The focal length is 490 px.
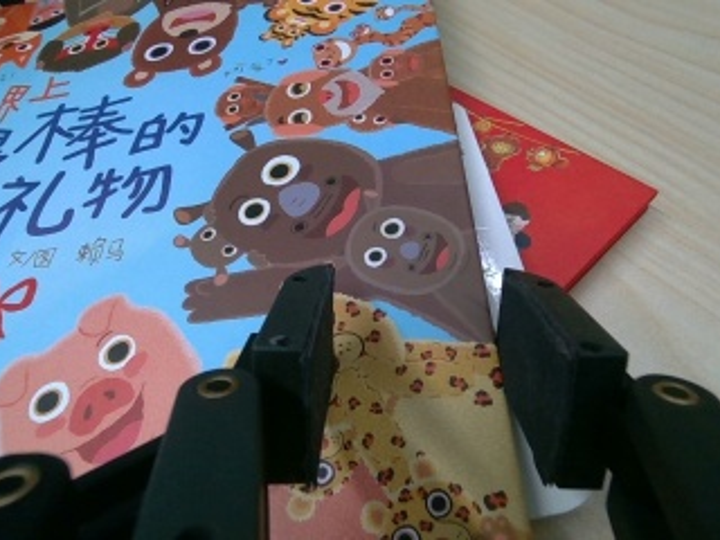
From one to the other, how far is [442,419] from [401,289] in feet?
0.102

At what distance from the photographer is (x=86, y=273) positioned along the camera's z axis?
13.7 centimetres

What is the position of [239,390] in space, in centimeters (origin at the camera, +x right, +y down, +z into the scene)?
(-1.6, 1.6, 6.6)

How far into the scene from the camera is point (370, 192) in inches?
5.35

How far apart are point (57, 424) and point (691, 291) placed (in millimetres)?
168

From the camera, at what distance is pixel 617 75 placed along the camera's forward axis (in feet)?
0.608

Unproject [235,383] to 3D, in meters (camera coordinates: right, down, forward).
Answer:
(-0.017, 0.016, 0.068)

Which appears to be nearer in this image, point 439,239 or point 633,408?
point 633,408

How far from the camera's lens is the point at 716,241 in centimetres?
14.2

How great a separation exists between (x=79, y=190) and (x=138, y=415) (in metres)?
0.083

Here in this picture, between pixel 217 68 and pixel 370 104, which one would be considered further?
pixel 217 68

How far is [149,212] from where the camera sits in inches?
5.73

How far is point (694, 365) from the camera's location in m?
0.125

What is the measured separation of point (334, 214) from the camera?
13.4 cm

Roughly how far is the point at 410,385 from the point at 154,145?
118 mm

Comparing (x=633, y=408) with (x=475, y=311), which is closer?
(x=633, y=408)

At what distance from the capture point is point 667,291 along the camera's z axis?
0.449 ft

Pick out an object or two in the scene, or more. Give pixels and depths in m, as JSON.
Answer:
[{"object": "red book", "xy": [568, 192], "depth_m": 0.148}, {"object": "cover", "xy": [118, 203], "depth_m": 0.150}]
